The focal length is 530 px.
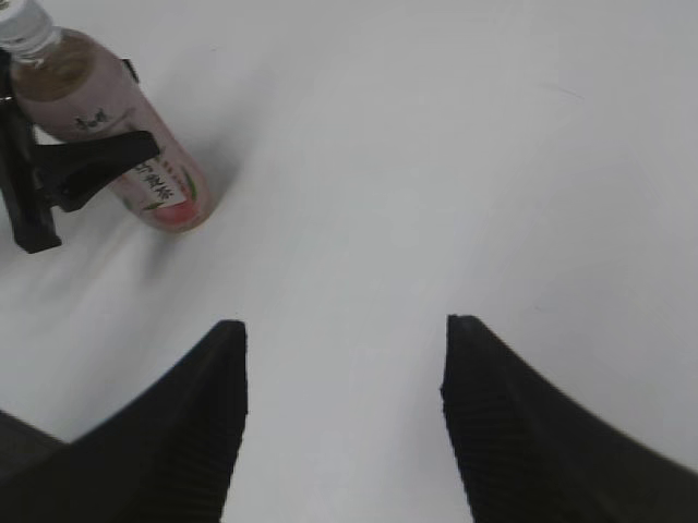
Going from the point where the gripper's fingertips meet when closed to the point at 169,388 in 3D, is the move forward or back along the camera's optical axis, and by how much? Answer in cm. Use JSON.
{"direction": "back", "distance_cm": 3.4}

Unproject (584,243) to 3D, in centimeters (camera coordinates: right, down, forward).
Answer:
(17.8, 0.1, 41.2)

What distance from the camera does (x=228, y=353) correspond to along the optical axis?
0.103 meters

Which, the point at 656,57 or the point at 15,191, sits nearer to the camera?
the point at 15,191

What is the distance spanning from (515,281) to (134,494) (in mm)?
374

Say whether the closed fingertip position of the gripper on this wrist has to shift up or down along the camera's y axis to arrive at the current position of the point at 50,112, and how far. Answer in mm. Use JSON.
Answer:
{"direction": "up", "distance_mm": 96}

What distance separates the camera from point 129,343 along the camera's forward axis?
0.420m

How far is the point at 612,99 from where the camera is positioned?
0.467 metres

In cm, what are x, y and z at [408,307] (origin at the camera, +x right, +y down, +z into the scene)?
(4.3, 5.0, 40.6)

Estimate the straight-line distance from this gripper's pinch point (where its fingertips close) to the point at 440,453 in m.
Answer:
0.270

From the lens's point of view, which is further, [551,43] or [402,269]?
[551,43]

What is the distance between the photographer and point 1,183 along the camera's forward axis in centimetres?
31.9

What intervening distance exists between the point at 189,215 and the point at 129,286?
7.5cm

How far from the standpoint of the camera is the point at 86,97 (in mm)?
296

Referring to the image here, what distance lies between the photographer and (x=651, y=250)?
1.319 feet

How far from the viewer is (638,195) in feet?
1.389

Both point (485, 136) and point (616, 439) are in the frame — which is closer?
point (616, 439)

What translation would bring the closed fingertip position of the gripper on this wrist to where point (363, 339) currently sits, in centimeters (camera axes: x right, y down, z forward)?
(1.0, 4.8, 27.8)

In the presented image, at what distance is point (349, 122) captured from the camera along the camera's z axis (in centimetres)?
49.8

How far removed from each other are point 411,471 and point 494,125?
0.294 metres

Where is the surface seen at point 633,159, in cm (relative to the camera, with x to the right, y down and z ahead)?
(22.9, -6.7, 43.8)

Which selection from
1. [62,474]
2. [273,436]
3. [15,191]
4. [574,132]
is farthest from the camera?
[574,132]

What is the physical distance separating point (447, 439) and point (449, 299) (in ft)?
0.329

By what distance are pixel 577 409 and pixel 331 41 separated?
52.2 cm

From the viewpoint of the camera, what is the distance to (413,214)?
0.445m

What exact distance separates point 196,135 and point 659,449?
443 mm

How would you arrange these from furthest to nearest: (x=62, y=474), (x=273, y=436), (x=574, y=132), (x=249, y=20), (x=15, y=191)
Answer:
(x=249, y=20) → (x=574, y=132) → (x=273, y=436) → (x=15, y=191) → (x=62, y=474)
